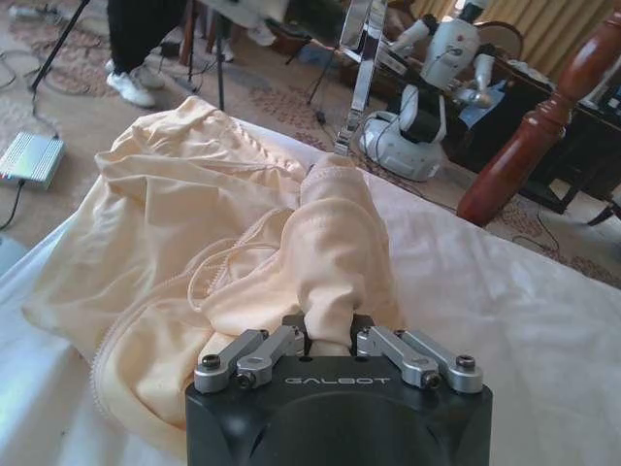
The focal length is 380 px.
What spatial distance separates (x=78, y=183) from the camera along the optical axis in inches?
51.61

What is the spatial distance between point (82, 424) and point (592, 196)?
557.9 centimetres

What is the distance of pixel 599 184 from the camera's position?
14.559ft

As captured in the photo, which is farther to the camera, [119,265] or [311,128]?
[311,128]

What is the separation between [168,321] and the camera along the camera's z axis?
1.052 feet

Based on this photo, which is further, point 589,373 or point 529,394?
point 589,373

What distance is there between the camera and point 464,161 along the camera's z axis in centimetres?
327.1

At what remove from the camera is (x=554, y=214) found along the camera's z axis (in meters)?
3.309

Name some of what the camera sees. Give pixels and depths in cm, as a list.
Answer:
- shirt (194, 244): 42.8 cm

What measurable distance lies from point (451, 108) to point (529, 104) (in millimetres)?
562

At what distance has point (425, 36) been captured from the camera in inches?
93.04

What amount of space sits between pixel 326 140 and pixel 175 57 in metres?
1.172

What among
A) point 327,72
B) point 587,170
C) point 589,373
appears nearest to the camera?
point 589,373

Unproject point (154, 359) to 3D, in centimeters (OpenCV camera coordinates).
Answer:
(-11.4, 9.4, 28.4)

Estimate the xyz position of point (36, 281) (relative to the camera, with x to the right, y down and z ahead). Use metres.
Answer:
(-0.249, 0.042, 0.347)

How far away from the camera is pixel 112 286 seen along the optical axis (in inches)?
13.89

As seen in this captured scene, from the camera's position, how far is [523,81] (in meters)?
2.814

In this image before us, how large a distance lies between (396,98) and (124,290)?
305.3 cm
